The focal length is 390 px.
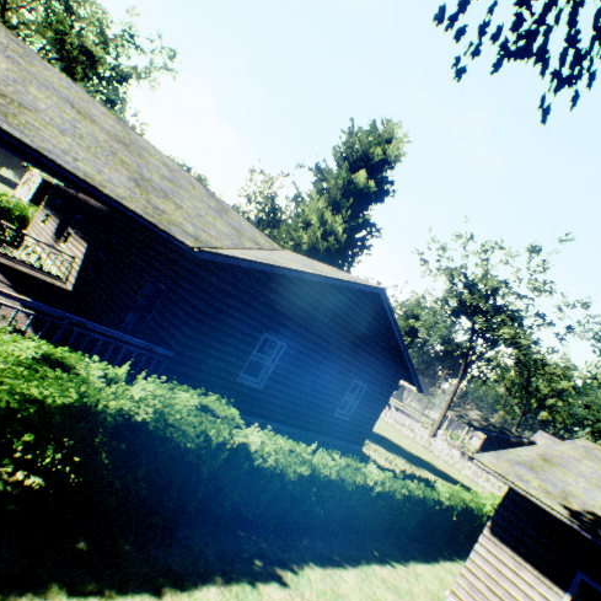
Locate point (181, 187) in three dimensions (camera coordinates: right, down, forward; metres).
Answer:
(-3.33, -3.13, 11.71)

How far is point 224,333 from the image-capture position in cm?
1043

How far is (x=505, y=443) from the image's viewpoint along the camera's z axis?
4255 centimetres

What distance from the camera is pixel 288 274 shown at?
10.5m

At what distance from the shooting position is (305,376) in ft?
42.3

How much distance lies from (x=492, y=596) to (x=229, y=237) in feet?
37.6

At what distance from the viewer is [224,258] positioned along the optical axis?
9196 mm

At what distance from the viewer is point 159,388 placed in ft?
22.6

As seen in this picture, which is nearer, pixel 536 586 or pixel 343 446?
pixel 536 586

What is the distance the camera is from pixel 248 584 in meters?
6.34

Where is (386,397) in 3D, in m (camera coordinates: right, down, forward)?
(3.74, 4.24, 16.49)

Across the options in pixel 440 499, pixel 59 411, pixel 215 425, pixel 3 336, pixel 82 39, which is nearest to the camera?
pixel 59 411

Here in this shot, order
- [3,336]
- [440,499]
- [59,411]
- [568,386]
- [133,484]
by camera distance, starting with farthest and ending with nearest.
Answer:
[568,386] > [440,499] > [133,484] > [3,336] > [59,411]

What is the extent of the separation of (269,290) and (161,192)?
11.5ft

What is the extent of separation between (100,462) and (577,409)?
53.3 m

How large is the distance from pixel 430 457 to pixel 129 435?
34961mm

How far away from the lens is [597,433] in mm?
41039

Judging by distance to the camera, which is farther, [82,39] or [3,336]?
[82,39]

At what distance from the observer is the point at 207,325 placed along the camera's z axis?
10043mm

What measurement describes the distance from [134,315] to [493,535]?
11.6 meters

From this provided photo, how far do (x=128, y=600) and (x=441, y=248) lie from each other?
43.2 metres

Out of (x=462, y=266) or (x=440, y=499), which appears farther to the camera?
(x=462, y=266)

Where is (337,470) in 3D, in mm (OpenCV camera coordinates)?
(882, 4052, 9004)
